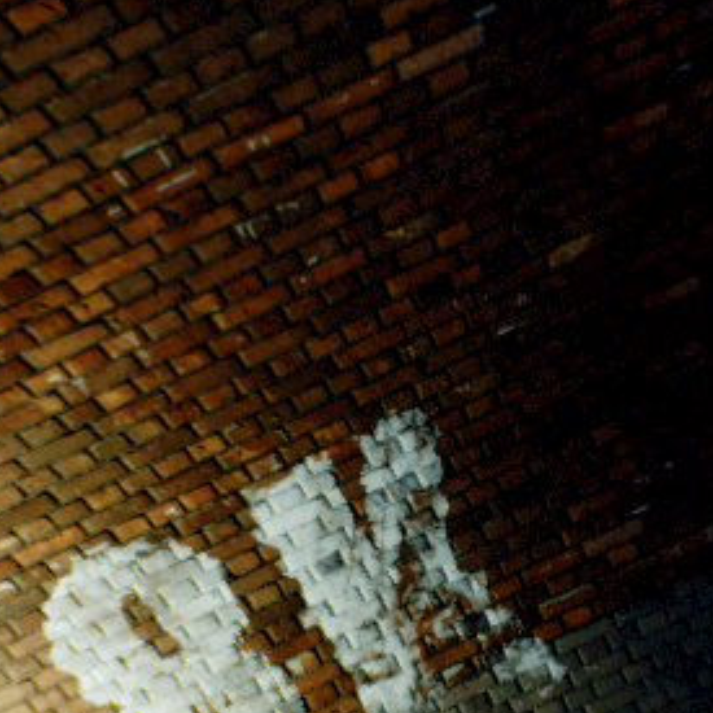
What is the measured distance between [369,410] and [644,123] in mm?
1532

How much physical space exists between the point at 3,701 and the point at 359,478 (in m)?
1.91

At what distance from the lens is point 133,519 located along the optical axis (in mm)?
3613

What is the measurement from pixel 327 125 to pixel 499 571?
6.61ft

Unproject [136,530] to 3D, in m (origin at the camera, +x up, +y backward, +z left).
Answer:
(-0.76, -3.63, 0.92)

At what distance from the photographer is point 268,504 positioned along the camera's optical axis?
3.65 metres

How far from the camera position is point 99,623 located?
12.3 ft

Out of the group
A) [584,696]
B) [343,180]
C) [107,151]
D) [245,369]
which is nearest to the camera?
[107,151]

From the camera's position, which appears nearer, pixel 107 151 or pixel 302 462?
pixel 107 151

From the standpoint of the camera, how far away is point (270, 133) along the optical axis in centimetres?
284

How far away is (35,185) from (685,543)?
292 cm

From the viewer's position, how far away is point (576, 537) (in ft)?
12.0

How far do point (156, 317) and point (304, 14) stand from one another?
1.17 meters

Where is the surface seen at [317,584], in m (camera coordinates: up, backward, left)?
(-1.05, -3.72, 0.17)

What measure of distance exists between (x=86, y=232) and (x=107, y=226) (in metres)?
0.06

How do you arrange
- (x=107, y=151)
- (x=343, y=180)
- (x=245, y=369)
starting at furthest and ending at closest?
1. (x=245, y=369)
2. (x=343, y=180)
3. (x=107, y=151)

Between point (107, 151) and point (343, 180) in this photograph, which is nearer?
point (107, 151)

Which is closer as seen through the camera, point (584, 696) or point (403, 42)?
point (403, 42)

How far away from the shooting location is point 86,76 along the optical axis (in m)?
2.51

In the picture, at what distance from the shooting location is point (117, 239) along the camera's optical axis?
296cm

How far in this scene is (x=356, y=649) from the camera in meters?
3.73

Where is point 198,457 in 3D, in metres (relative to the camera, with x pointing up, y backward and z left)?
(-0.44, -3.54, 0.63)

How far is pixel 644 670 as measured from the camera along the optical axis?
3.61 meters
